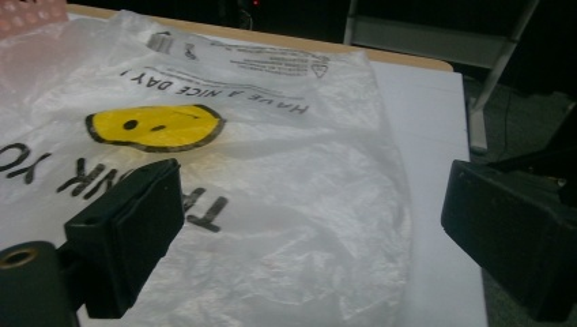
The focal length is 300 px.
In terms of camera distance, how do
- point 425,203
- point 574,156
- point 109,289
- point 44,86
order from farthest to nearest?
1. point 574,156
2. point 44,86
3. point 425,203
4. point 109,289

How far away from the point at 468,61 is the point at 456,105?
142.7 centimetres

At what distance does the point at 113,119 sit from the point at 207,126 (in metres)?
0.079

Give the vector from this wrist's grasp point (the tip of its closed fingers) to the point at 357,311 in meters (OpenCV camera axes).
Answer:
(0.026, 0.066, 0.037)

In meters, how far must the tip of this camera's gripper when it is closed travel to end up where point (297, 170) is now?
0.109

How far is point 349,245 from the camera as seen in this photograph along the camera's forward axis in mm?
175

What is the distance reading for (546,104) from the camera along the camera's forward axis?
163.8 centimetres

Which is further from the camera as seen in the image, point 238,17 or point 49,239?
point 238,17

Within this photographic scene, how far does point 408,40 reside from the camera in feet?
4.966

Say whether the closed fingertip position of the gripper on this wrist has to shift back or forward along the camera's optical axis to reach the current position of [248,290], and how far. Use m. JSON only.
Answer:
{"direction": "forward", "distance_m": 0.043}

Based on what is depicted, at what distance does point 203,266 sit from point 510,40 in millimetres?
1649

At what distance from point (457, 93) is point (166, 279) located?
331 mm

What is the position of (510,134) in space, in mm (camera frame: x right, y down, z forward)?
(1092, -148, 1429)

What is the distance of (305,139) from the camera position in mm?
245

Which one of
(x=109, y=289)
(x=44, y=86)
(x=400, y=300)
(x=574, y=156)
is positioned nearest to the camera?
(x=109, y=289)

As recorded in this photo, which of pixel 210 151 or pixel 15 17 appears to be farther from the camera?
pixel 15 17

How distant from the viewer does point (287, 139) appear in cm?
24.6

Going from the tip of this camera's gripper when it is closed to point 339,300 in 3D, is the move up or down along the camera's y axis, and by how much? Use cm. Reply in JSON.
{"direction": "down", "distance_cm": 6.1}

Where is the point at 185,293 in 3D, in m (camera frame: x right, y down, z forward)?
(-0.054, 0.068, 0.155)

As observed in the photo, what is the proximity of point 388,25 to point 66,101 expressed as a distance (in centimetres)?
156.6

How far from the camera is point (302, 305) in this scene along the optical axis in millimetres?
146

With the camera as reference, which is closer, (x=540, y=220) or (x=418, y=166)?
(x=540, y=220)

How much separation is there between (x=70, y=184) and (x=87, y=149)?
3.4cm

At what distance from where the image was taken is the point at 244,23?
1874 millimetres

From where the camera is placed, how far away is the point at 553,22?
1355mm

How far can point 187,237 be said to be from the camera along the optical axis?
0.602 ft

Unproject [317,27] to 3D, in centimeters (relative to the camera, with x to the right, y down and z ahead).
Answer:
(17.6, -79.0, 170.2)
